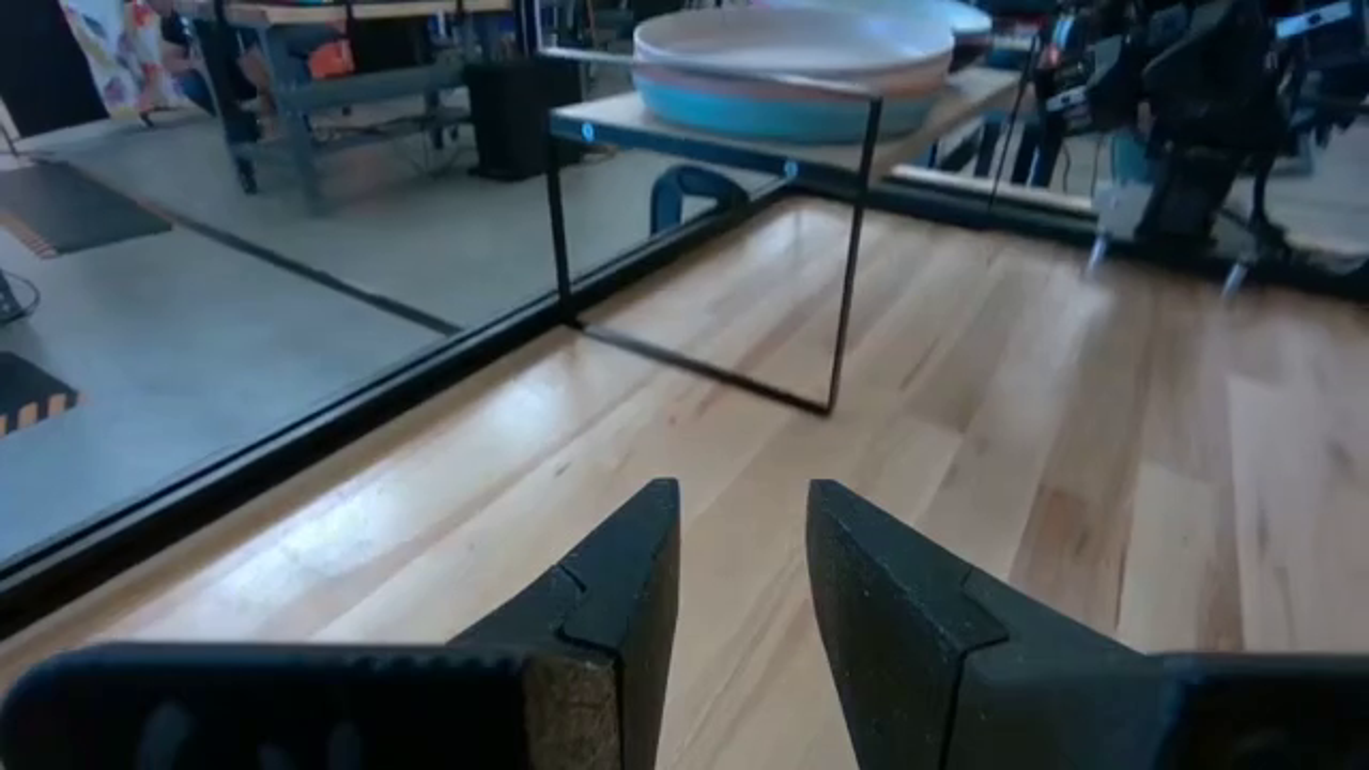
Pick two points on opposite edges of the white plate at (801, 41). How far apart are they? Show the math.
Real size ~ 18.0 cm
Opposite edges: (636, 41), (952, 41)
Size in pixels = 952 - 636 = 316 px
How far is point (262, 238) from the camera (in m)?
2.865
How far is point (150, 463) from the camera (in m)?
1.661
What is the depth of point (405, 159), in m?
3.795
